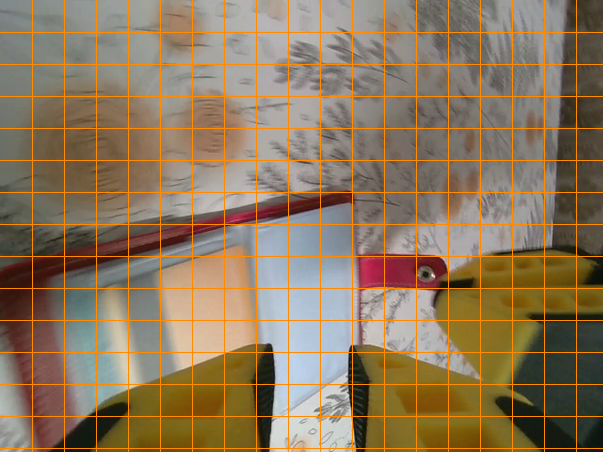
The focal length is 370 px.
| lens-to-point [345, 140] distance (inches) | 7.9 |
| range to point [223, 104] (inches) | 5.8 |
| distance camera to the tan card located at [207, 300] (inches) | 5.5 |
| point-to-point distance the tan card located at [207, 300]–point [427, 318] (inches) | 8.1 |
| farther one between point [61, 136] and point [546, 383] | point [546, 383] |
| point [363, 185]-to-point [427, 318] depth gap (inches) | 2.8 |
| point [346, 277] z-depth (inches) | 7.7 |
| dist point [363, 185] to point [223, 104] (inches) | 3.9 |
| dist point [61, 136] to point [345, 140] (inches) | 5.3 |
